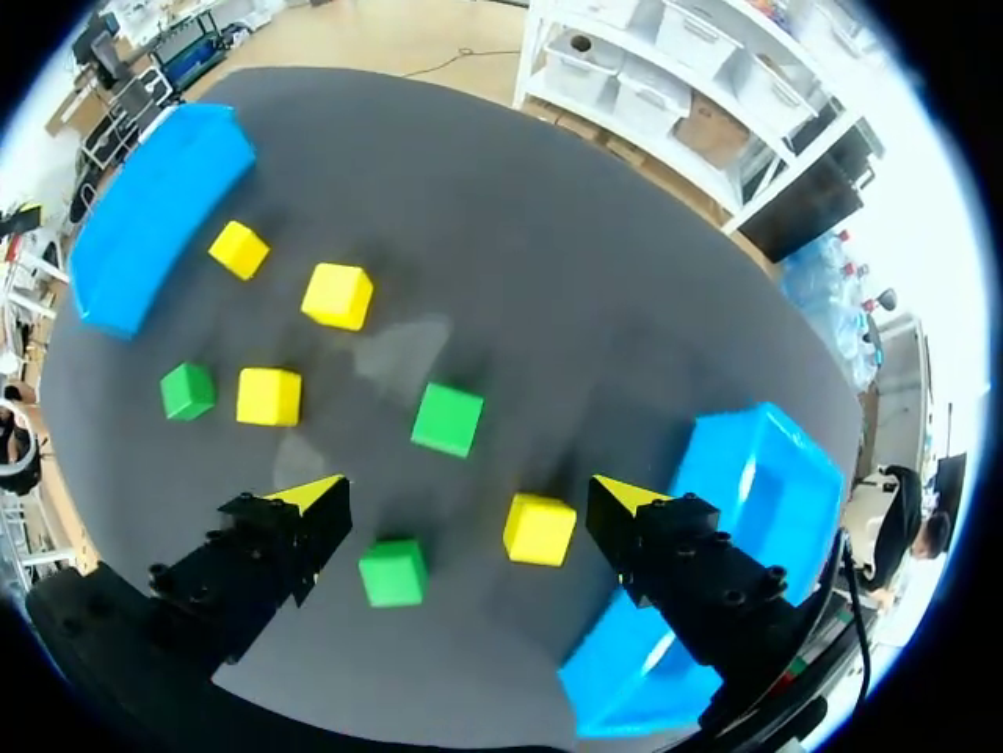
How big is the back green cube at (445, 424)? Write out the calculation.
Actual size ≈ 3.2 cm
Edges: (437, 451), (457, 390)
Apparent size = √((457 − 437)² + (451 − 390)²) = 64 px
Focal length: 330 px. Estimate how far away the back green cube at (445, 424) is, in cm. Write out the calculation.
Distance from the camera = focal length × actual size ÷ apparent size = 330 × 3.2 ÷ 64 = 16.5 cm
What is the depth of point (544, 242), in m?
0.215
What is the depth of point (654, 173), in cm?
112.3
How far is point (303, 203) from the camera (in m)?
0.215
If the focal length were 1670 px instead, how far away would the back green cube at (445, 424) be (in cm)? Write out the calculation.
Distance from the camera = focal length × actual size ÷ apparent size = 1670 × 3.2 ÷ 64 = 83.5 cm
